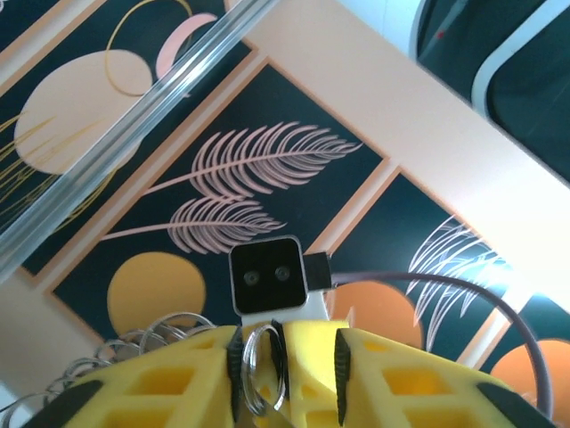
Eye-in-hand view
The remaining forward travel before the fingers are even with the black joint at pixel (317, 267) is 106 mm.
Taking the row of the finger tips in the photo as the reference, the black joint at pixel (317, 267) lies above it.
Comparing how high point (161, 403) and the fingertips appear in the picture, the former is lower.
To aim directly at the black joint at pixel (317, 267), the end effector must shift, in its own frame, down.
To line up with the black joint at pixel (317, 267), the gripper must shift right.
